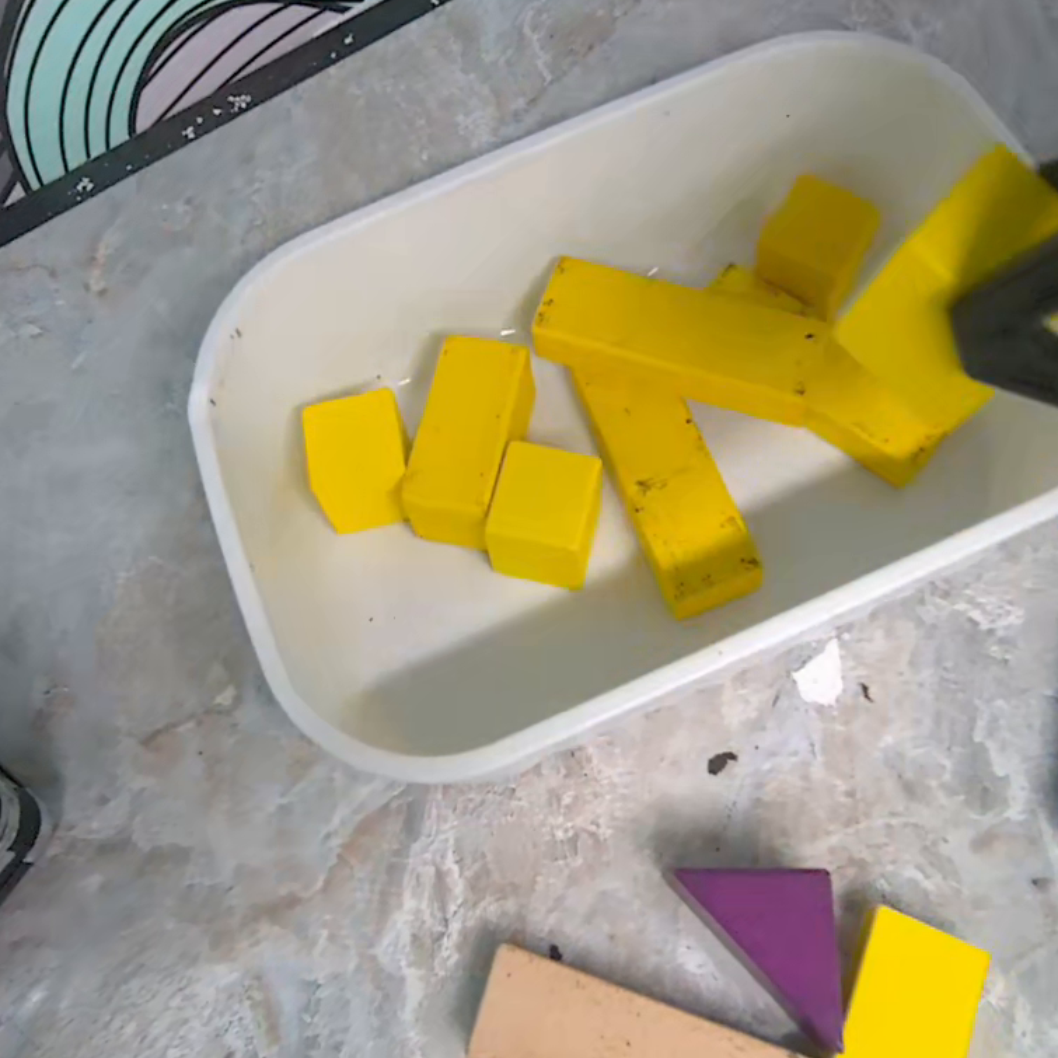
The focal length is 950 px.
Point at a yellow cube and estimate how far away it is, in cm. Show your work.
Position in the image: (551, 481)
Opposite edges: (492, 502), (595, 526)
Apparent size = sqrt((595 - 492)^2 + (526 - 502)^2) = 106 px
True size: about 3.2 cm
Depth = focal length * true size / apparent size = 950 * 3.2 / 106 = 28.7 cm
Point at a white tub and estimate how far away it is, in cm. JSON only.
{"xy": [439, 669], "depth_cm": 30.1}
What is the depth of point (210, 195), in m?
0.38
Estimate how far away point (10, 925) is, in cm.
29.2
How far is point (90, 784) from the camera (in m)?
0.30
